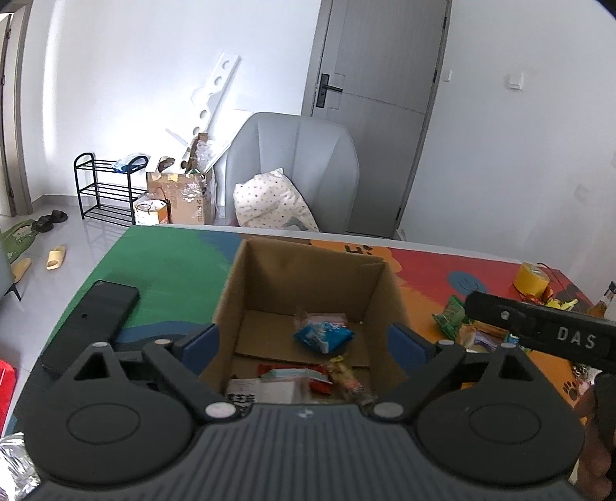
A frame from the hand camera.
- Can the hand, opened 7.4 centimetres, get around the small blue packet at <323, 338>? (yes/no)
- yes
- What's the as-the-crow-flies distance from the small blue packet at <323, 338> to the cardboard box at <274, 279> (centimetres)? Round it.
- 8 centimetres
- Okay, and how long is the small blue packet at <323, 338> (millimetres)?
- 46 millimetres
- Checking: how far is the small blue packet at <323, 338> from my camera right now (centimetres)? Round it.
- 28 centimetres
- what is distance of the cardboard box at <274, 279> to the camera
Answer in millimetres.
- 314 millimetres
